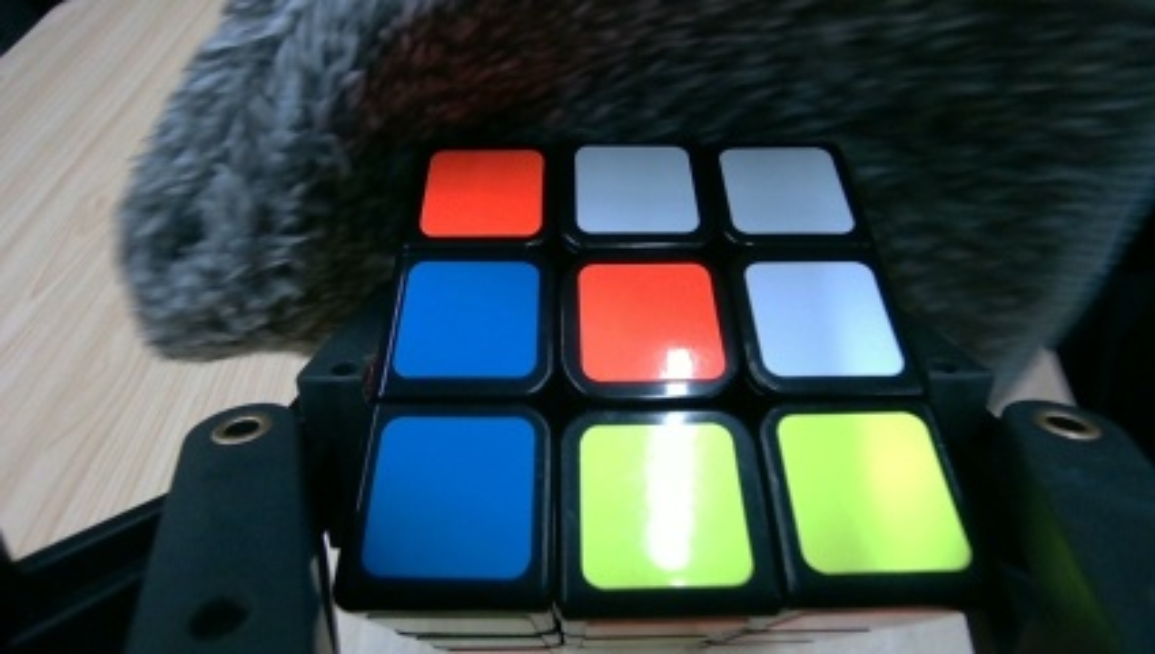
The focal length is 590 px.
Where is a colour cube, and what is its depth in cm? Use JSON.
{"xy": [660, 470], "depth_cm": 6.4}
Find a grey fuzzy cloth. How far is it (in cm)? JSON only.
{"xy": [979, 102], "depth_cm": 9.6}
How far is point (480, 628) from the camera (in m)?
0.065
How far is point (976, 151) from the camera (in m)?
0.102
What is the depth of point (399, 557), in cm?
6.0
